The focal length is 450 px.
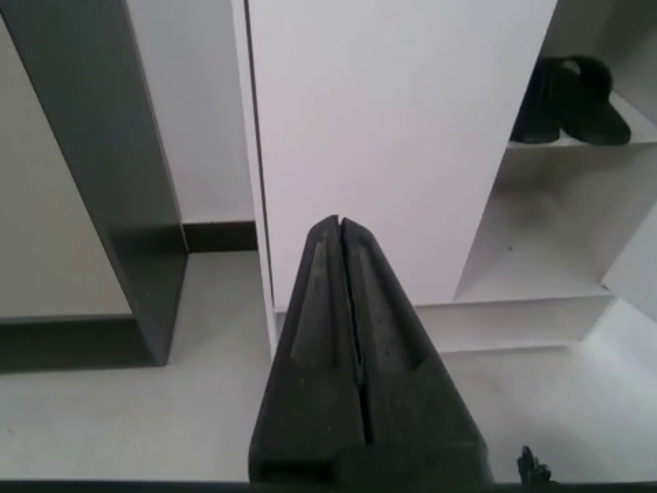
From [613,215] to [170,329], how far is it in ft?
2.106

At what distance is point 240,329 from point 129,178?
11.49 inches

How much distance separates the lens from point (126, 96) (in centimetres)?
54.1

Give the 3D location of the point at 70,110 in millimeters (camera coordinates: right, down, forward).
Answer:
(-238, -125, 399)

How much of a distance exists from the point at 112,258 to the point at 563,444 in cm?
61.8

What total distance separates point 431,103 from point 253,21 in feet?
0.538

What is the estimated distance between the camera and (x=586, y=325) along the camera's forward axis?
668 millimetres

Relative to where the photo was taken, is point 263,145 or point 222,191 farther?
point 222,191

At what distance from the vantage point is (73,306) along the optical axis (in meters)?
0.540

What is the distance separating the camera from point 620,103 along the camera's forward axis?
0.568 meters

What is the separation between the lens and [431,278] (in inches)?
21.93

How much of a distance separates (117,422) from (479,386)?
1.684 ft

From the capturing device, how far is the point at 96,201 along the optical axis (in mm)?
447

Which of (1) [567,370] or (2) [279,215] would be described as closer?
(2) [279,215]

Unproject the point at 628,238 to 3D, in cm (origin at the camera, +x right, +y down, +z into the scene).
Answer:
(37.1, -0.9, 57.3)

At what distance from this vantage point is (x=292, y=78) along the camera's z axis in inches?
14.61

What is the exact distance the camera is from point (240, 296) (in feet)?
2.483

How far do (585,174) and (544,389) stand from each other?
0.313m

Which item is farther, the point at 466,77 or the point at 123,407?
the point at 123,407

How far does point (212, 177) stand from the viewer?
28.75 inches

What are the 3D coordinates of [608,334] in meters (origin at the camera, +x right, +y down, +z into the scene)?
(0.438, 0.139, 0.721)
